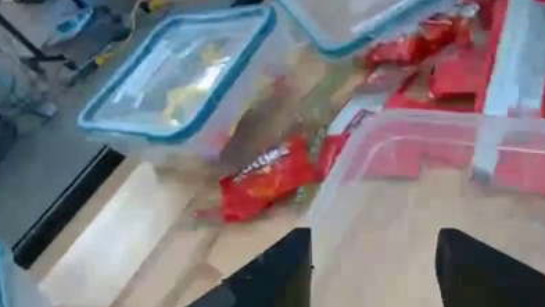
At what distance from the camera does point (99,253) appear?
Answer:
It's roughly 441 mm from the lens.
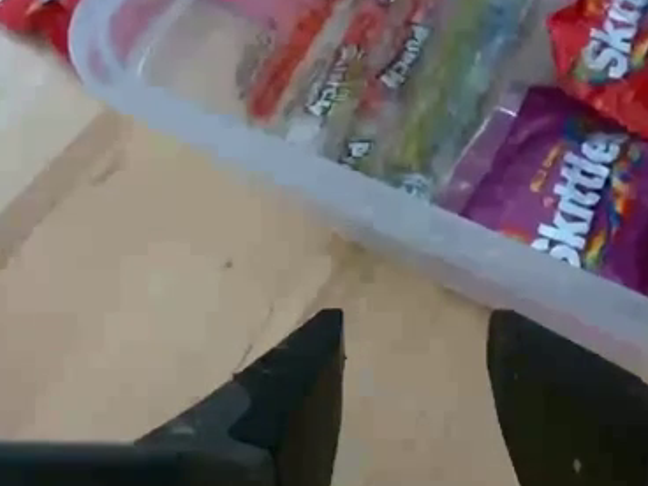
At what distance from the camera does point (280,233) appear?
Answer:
It's roughly 187 mm from the lens.
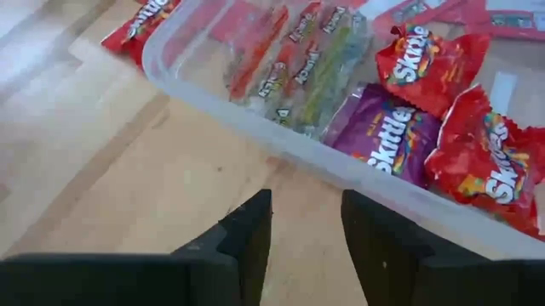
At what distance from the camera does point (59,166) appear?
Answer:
It's roughly 188 mm from the lens.
